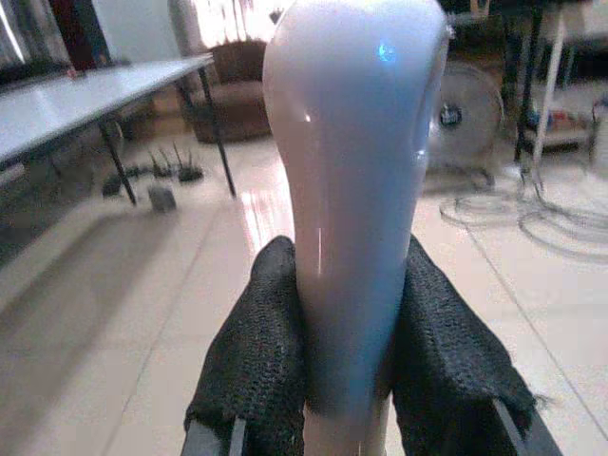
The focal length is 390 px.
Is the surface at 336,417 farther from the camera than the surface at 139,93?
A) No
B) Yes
A
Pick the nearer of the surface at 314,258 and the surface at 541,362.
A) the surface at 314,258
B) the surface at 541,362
A
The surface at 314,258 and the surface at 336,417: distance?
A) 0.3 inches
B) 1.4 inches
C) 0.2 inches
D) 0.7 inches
B
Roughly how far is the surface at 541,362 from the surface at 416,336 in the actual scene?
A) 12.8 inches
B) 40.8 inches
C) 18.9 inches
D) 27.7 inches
B
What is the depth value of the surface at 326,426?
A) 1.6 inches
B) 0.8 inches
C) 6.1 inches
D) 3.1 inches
D
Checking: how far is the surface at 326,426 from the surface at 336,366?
0.7 inches.
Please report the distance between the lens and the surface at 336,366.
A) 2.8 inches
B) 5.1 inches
A
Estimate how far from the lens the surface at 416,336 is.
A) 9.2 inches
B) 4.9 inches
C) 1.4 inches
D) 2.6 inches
D
